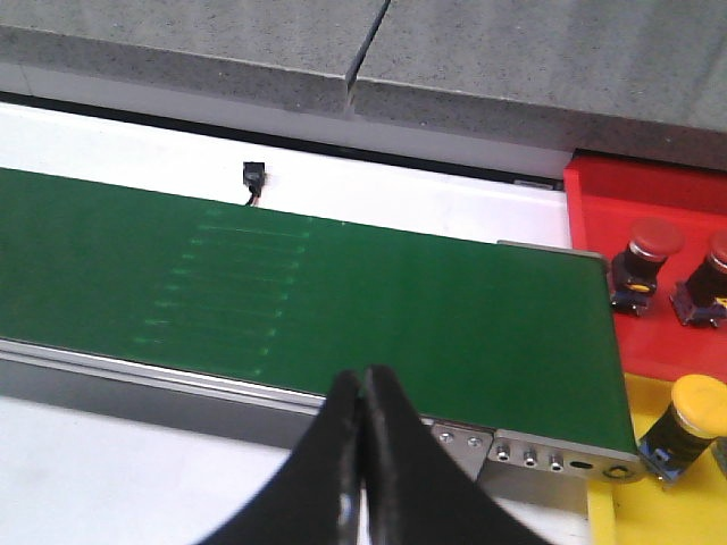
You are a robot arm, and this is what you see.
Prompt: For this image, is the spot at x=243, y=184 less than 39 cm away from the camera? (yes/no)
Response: no

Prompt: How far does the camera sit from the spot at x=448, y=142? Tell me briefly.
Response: The depth is 55.9 cm.

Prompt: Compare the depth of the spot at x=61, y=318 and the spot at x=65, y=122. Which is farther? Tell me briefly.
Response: It would be the spot at x=65, y=122.

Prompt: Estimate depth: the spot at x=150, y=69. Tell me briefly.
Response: 55.7 cm, roughly.

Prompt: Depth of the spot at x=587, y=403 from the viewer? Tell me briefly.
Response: 31.8 cm.

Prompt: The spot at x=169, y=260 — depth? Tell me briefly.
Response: 38.2 cm, roughly.

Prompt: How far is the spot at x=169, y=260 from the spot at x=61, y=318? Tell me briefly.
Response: approx 7.4 cm

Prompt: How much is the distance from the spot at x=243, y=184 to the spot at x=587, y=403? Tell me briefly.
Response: I'd say 37.1 cm.

